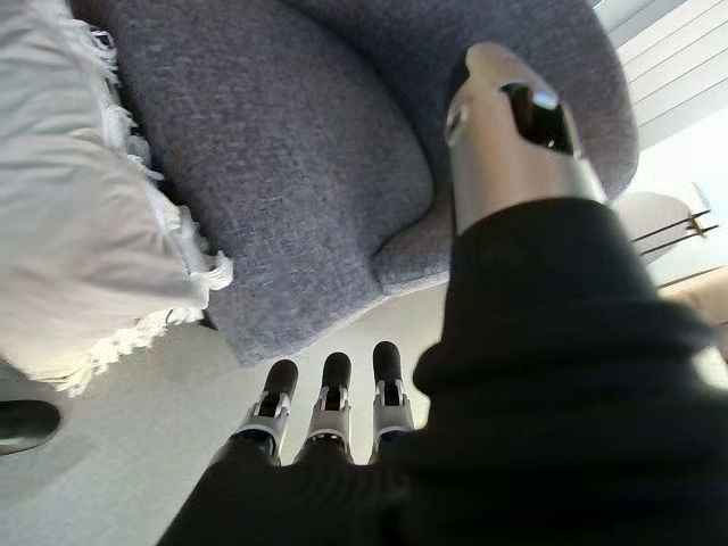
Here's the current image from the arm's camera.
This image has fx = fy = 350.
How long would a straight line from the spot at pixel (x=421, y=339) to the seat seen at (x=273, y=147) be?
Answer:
Roughly 853 mm.
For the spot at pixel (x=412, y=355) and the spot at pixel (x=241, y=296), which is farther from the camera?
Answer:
The spot at pixel (x=412, y=355).
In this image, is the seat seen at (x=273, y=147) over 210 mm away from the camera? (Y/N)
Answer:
Y.
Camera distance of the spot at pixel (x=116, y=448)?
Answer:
Roughly 531 mm.
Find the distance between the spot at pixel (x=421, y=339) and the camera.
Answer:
Roughly 1145 mm.
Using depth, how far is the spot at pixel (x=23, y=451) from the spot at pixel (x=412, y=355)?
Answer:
Roughly 878 mm.
